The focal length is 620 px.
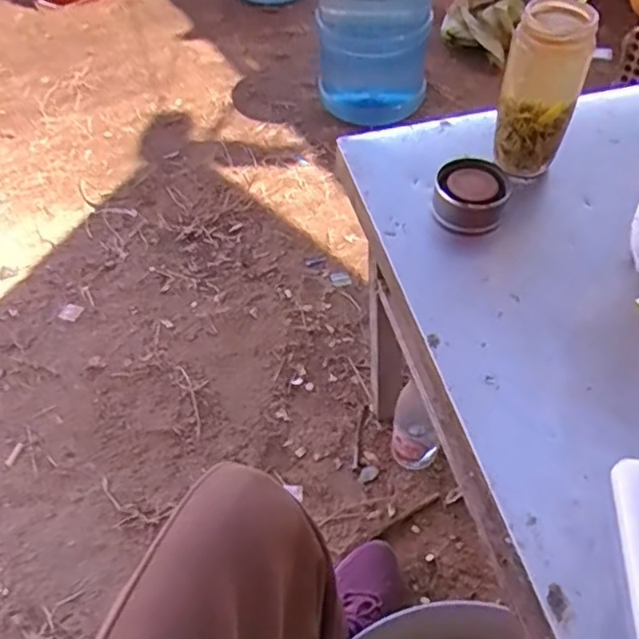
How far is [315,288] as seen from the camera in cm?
123.1

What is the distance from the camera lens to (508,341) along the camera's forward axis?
501 mm

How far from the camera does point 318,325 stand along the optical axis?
1170 mm

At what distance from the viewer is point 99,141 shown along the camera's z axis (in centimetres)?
160.0

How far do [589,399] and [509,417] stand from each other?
2.53 inches

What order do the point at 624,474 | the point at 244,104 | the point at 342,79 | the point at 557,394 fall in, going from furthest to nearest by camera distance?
1. the point at 244,104
2. the point at 342,79
3. the point at 557,394
4. the point at 624,474

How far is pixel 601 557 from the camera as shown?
388 mm

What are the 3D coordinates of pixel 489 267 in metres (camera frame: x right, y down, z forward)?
(0.154, -0.047, 0.557)

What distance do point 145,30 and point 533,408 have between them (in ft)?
6.909

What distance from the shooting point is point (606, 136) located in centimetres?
67.6

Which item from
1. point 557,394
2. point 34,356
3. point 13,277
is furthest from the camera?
point 13,277

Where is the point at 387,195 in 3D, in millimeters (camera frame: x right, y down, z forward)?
(68, -123, 622)

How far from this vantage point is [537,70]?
21.43 inches

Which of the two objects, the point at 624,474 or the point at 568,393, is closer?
the point at 624,474

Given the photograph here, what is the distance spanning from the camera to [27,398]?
1.084m

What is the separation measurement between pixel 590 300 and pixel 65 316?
981 millimetres

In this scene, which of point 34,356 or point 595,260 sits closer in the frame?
point 595,260

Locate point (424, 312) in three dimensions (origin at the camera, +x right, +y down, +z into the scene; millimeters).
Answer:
(88, -6, 519)

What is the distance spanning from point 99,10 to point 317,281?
4.790 feet

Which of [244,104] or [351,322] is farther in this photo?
[244,104]

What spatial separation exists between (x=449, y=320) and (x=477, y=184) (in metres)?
0.143

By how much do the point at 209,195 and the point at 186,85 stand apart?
20.04 inches

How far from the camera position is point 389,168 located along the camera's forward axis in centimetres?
65.4
